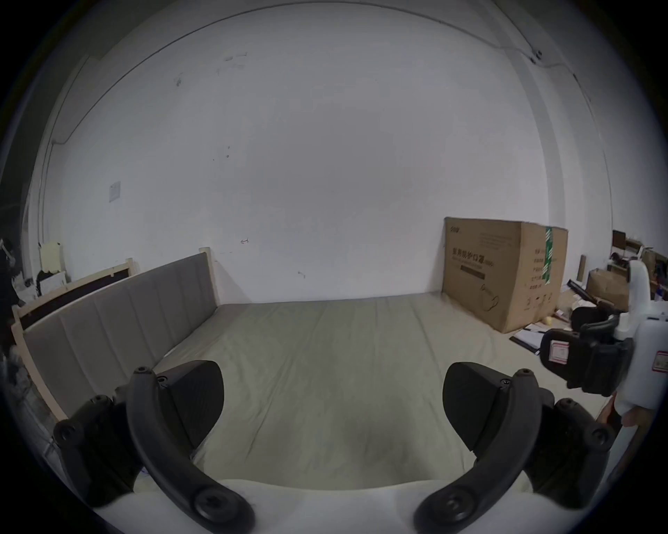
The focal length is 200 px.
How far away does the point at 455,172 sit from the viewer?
104.4 centimetres

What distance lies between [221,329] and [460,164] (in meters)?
1.718

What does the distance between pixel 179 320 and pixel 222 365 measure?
1.234 ft

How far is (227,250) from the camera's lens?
1091 mm

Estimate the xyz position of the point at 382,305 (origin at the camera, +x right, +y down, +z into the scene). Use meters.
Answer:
(0.268, 0.205, 1.060)

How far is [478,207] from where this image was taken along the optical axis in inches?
43.55

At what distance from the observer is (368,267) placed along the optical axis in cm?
116.2

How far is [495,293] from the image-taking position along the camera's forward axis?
2.297 ft

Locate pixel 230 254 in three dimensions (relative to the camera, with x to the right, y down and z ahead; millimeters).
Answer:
(-635, -81, 1099)

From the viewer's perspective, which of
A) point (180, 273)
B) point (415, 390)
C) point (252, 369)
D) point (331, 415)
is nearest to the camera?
point (331, 415)

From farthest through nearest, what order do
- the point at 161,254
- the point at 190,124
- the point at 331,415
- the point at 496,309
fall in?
the point at 161,254 > the point at 190,124 > the point at 496,309 > the point at 331,415

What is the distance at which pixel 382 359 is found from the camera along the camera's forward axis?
616mm

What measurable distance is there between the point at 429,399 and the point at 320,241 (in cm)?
92.2

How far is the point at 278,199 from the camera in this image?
1.042m

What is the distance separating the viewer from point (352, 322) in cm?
89.1

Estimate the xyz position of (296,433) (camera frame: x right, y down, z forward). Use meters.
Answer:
(-0.088, 0.390, 0.355)

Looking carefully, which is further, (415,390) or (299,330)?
(299,330)

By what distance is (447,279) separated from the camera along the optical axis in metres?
1.149

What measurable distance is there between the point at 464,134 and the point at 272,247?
59.50 inches

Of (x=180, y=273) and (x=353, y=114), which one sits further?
(x=353, y=114)

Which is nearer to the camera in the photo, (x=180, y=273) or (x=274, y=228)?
(x=180, y=273)

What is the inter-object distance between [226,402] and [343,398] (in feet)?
1.094

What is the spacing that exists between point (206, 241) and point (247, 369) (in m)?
0.873
